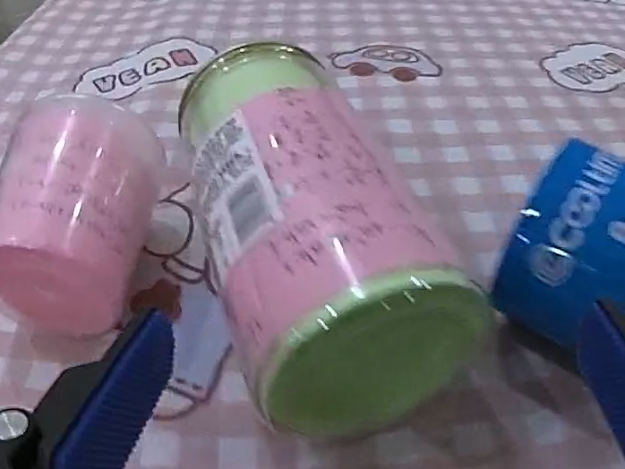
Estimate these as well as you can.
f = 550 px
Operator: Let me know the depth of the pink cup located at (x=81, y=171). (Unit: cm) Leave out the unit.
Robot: 16.9
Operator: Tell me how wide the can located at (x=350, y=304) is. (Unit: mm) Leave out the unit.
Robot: 60
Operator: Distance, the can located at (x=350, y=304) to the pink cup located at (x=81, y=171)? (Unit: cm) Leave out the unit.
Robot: 11.0
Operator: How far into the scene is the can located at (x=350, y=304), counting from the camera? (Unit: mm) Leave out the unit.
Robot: 117
